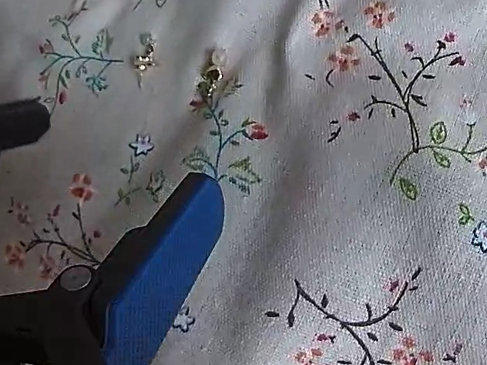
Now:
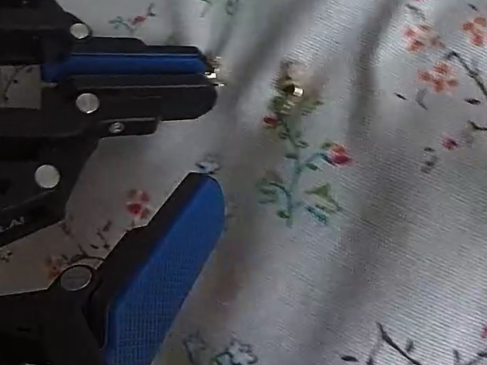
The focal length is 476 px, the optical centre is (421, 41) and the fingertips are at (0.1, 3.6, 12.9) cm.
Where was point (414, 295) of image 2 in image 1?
[327, 253]
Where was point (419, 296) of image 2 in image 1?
[331, 254]
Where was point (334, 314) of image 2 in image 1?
[258, 274]
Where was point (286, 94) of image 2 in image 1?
[210, 78]
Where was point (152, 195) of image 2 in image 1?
[94, 178]
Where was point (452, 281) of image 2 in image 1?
[359, 239]
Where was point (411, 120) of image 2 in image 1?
[319, 97]
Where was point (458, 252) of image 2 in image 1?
[363, 213]
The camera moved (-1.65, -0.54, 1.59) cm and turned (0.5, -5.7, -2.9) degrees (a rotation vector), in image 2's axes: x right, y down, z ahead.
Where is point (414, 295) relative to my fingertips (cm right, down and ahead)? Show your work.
Match in image 1: (327, 253)
Lens distortion: too large to triangulate
Estimated depth ≈ 11.3 cm
Right of the camera ≈ -0.2 cm
Down from the camera ≈ 6.7 cm
From the fingertips = (right, down, depth) - fingertips = (-0.2, 6.7, 11.3) - (0.1, 3.6, 12.9) = (-0.3, 3.1, -1.6) cm
Between the fingers? no
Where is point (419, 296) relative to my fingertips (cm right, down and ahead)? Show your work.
Match in image 1: (331, 254)
Lens distortion: too large to triangulate
Estimated depth ≈ 11.2 cm
Right of the camera ≈ -0.1 cm
Down from the camera ≈ 6.7 cm
From the fingertips = (right, down, depth) - fingertips = (-0.1, 6.7, 11.2) - (0.1, 3.6, 12.9) = (-0.2, 3.1, -1.7) cm
Between the fingers? no
